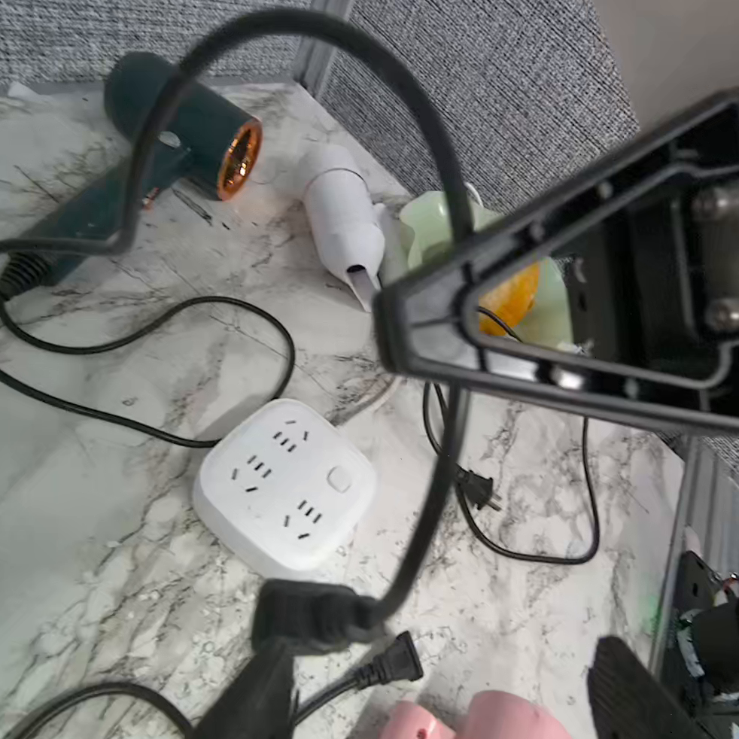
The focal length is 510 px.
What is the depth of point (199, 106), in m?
0.42
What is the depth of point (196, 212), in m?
0.45
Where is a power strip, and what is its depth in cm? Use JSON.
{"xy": [286, 483], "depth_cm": 31.8}
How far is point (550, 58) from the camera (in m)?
0.59
